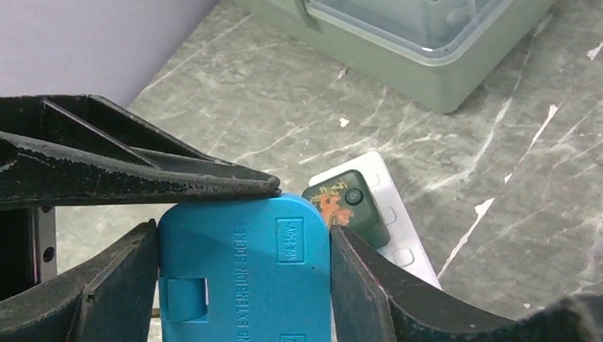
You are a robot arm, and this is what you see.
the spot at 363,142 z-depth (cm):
50.9
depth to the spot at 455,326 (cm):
6.7
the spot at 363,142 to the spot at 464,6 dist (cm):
17.9
